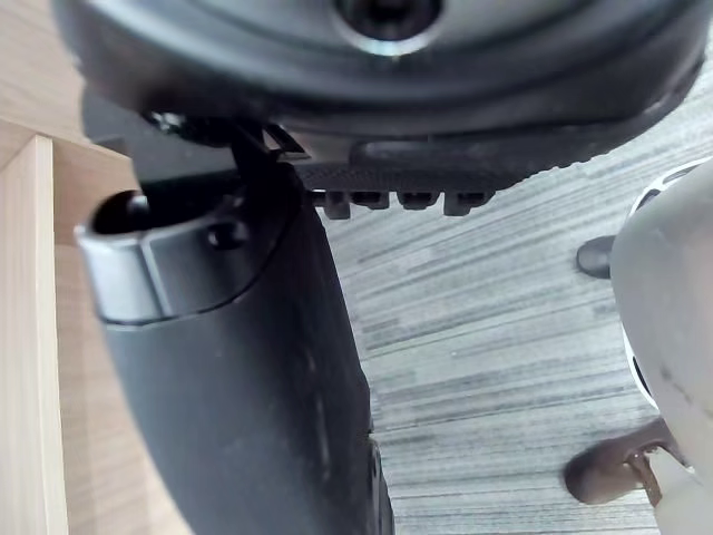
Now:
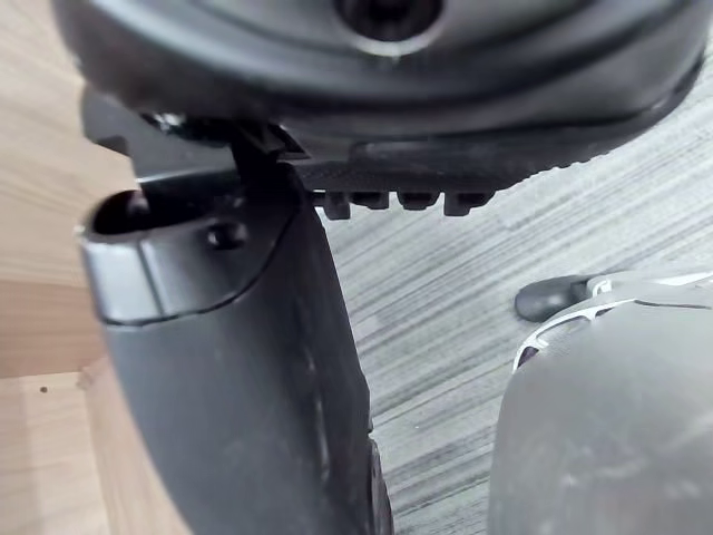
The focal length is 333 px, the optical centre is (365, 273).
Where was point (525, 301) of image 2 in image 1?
[588, 254]
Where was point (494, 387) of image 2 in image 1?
[536, 331]
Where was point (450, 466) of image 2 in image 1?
[478, 392]
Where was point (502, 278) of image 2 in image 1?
[570, 227]
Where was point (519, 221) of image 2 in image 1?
[602, 169]
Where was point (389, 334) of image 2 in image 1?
[441, 268]
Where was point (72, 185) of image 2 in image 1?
hidden
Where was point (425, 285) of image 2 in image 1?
[485, 225]
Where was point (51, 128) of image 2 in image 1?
hidden
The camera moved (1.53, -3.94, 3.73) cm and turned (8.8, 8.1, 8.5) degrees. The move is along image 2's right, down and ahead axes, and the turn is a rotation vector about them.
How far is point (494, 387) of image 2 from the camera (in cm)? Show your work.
In image 1: (536, 331)
Lens distortion: small
Without the rotation = (536, 331) rotated by (-8.8, -8.1, -8.5) degrees = (495, 358)
Disparity in y = 358 - 387 = -29 px
Pixels from centre = 358 - 273 = 85 px
Depth = (focal length * move down - pixels from centre * move ahead) / disparity = (333 * (-3.94) - 85 * 3.73) / (-29) = (-1312.02 - 317.05) / (-29) = -1629.07 / (-29) = 56.2 cm
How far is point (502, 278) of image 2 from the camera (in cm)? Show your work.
In image 1: (570, 227)
Lens distortion: small
Without the rotation = (570, 227) rotated by (-8.8, -8.1, -8.5) degrees = (503, 256)
Disparity in y = 256 - 278 = -22 px
Pixels from centre = 256 - 273 = -17 px
Depth = (focal length * move down - pixels from centre * move ahead) / disparity = (333 * (-3.94) - (-17) * 3.73) / (-22) = (-1312.02 - (-63.41)) / (-22) = -1248.61 / (-22) = 56.8 cm
